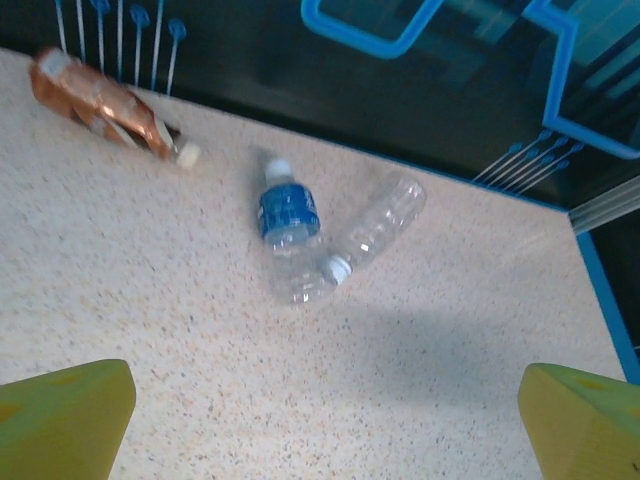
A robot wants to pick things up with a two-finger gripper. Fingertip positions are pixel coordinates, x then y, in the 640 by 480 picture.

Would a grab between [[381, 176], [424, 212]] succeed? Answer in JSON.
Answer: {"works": false, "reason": "off_balance"}

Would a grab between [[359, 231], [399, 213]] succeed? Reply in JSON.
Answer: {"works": false, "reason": "too_narrow"}

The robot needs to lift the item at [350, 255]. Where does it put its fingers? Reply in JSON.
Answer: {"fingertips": [[348, 209], [395, 252]]}

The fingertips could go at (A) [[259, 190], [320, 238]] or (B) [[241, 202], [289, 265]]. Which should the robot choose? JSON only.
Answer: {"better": "A", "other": "slips"}

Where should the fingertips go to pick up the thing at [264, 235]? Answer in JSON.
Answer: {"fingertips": [[261, 189], [311, 247]]}

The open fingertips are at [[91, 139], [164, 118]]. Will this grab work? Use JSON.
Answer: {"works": true}

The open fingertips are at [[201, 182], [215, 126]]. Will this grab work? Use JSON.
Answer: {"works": false, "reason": "slips"}

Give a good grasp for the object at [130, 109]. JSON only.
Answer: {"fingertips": [[95, 147], [143, 97]]}

